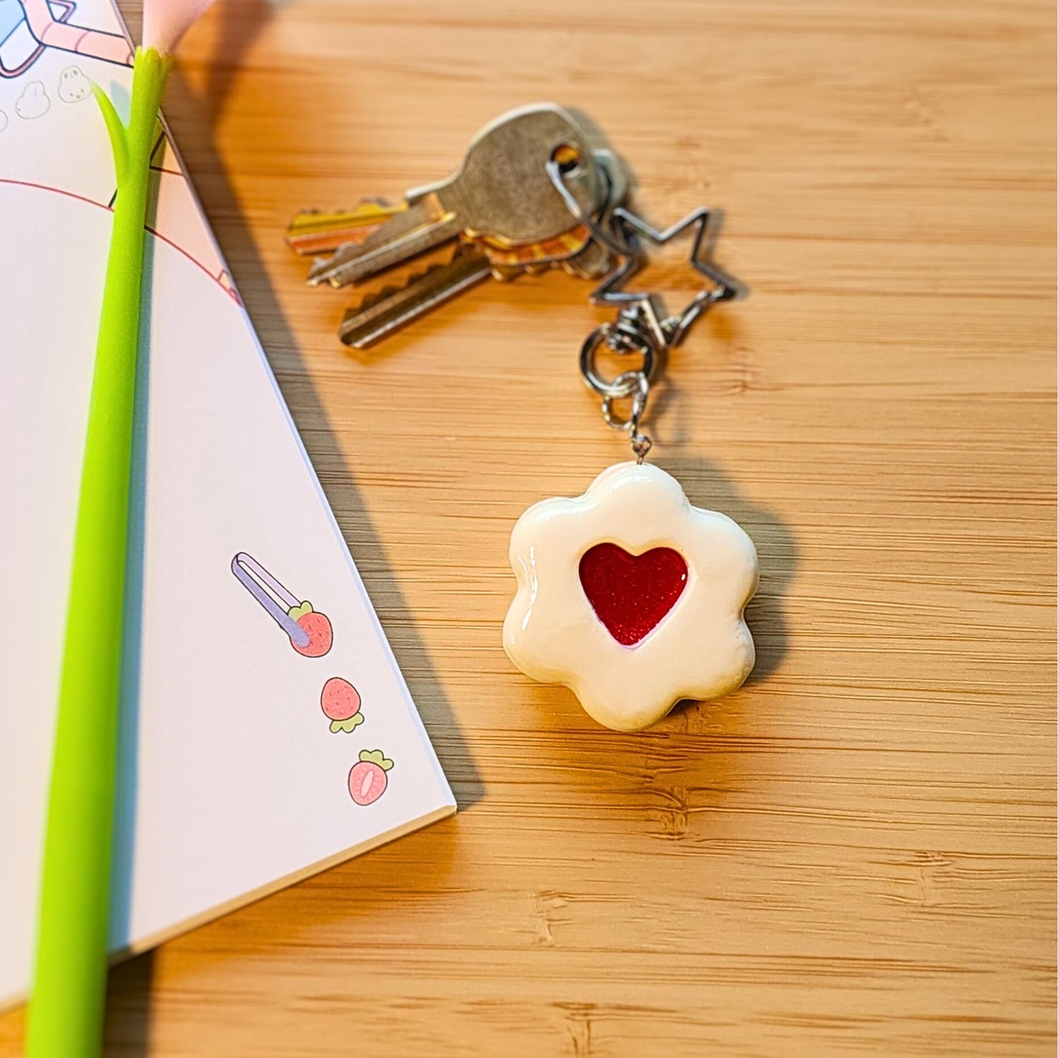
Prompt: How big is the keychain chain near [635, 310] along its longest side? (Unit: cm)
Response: Roughly 4.3 cm.

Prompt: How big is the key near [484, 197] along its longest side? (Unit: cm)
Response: Roughly 5.4 cm.

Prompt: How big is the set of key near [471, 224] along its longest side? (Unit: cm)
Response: Roughly 5.7 cm.

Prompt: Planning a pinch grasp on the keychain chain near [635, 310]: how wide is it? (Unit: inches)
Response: Roughly 1.0 in.

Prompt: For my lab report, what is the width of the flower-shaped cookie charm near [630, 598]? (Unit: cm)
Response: Roughly 4.2 cm.

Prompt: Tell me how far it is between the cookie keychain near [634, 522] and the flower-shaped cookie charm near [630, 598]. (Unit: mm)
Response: Roughly 12 mm.

